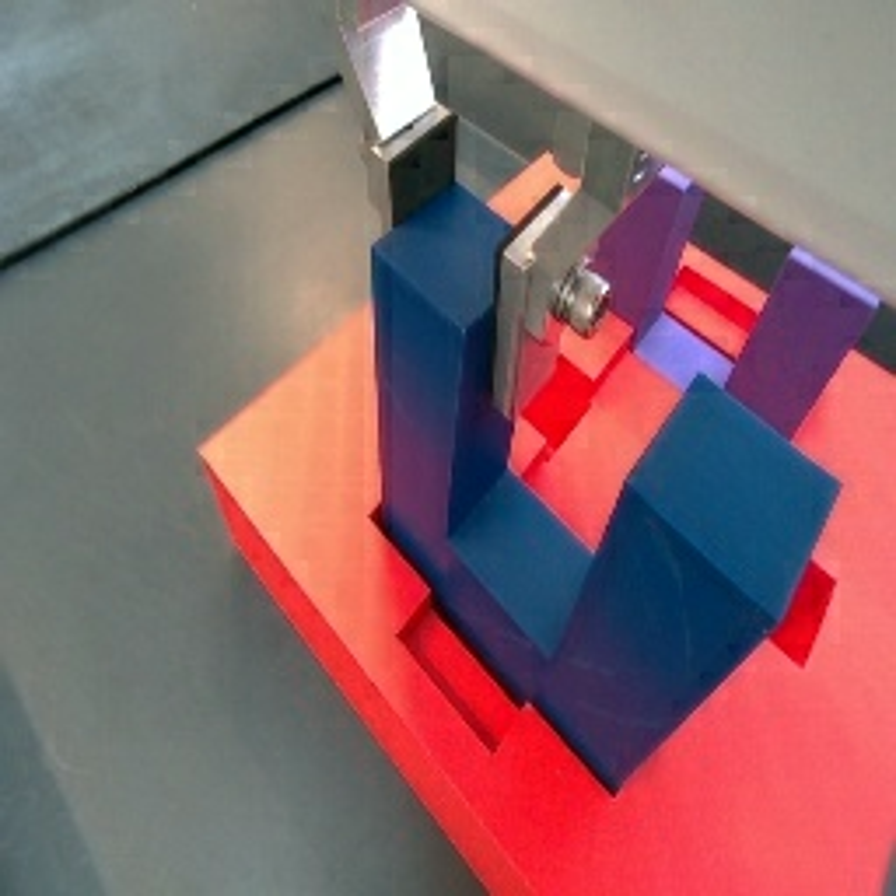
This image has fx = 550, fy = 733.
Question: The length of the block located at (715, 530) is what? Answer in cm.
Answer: 8.8 centimetres

